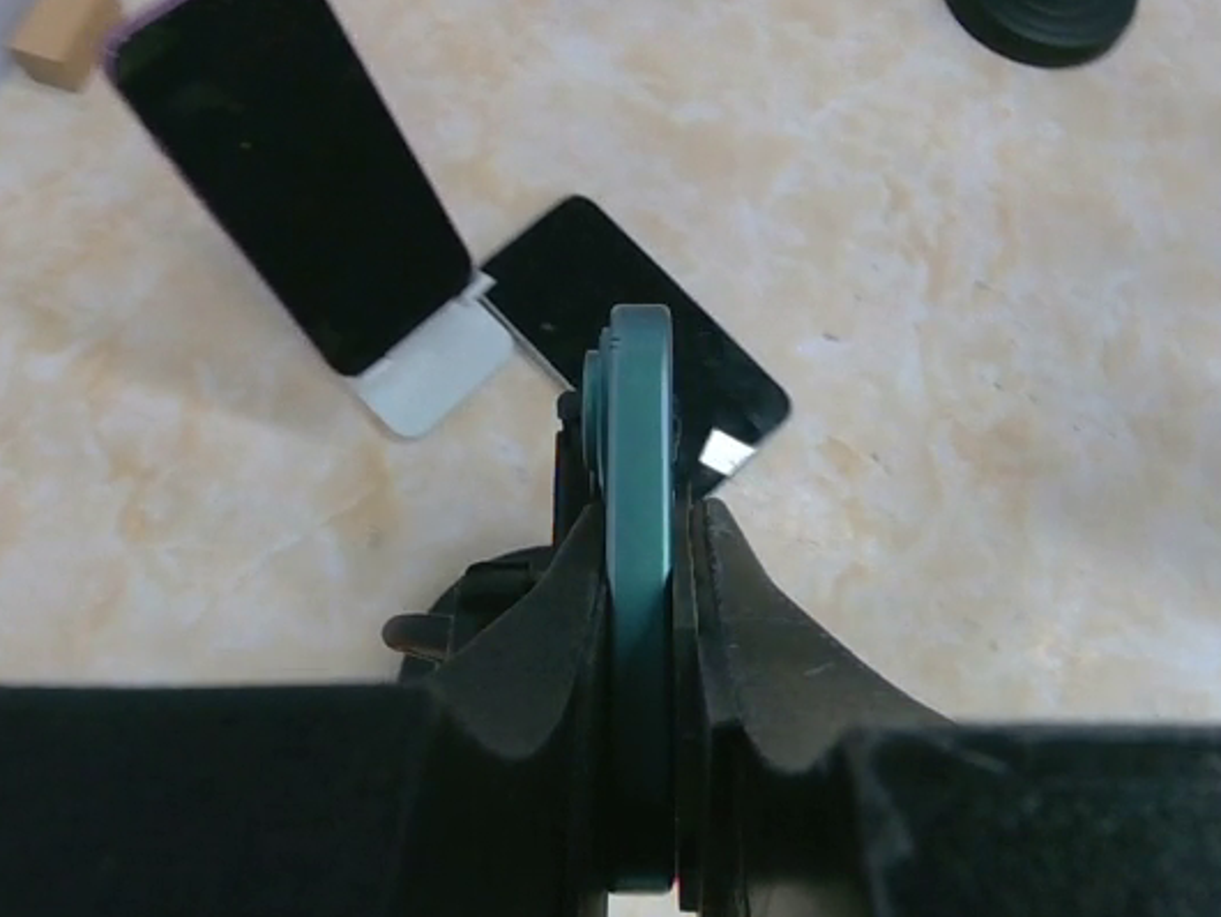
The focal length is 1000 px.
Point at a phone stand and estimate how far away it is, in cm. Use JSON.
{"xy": [457, 349], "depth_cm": 43.6}
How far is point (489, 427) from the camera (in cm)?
43.4
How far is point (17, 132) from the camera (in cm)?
45.4
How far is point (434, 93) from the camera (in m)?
0.487
